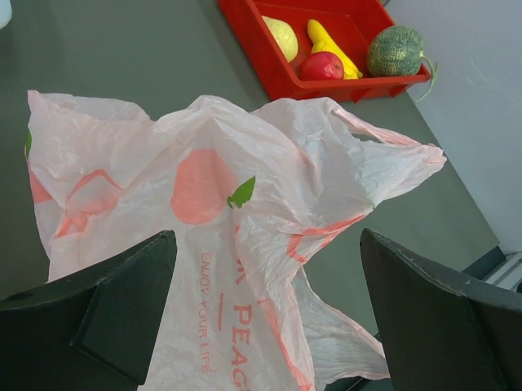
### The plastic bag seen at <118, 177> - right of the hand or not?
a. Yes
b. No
b

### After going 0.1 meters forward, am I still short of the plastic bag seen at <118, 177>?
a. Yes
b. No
b

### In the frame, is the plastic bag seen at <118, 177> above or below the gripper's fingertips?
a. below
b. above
b

